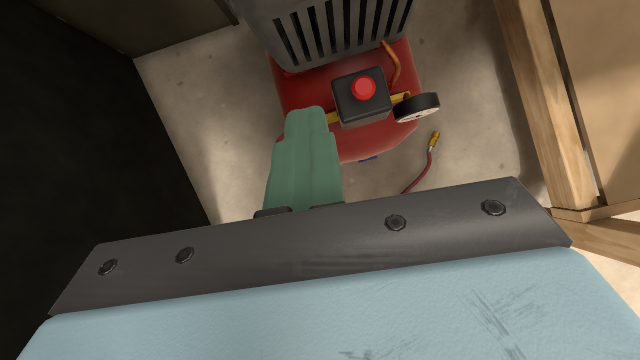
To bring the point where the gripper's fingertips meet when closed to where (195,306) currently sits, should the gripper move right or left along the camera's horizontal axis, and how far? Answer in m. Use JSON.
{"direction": "left", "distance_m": 0.018}

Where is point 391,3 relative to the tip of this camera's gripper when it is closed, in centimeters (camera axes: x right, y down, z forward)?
(8.8, -17.1, 16.1)

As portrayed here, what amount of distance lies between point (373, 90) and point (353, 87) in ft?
0.077

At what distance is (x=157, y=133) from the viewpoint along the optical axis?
83.6 cm

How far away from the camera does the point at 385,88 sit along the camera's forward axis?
1.141 ft

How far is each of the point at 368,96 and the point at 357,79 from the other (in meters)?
0.024

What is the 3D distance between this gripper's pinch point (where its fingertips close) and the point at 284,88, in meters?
0.413

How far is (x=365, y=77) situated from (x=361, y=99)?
0.082 feet

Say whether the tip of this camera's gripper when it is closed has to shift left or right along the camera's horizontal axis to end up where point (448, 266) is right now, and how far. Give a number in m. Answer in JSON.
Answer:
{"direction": "right", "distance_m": 0.030}

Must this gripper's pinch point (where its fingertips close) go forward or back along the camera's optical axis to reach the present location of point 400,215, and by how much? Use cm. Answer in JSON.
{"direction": "back", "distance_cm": 8.8}

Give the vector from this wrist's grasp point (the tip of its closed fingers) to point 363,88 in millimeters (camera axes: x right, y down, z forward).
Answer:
(57, -75, 165)

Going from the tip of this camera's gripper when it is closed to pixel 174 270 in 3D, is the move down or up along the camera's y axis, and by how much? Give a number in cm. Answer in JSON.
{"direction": "down", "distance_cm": 5.2}

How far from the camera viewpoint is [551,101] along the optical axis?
53.1cm

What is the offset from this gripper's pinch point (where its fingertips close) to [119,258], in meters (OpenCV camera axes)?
(-0.045, 0.051, -0.080)

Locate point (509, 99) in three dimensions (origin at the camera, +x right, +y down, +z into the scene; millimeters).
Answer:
(552, -234, 791)

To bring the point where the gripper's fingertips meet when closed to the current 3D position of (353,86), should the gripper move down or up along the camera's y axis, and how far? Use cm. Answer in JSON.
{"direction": "up", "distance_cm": 7.8}

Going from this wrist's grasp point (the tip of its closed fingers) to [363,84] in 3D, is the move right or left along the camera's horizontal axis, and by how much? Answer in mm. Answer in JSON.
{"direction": "right", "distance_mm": 57}

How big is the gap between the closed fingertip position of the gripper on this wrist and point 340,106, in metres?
0.217

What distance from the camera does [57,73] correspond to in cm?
59.2

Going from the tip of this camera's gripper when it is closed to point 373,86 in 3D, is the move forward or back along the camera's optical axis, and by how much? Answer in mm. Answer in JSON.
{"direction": "forward", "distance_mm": 165}
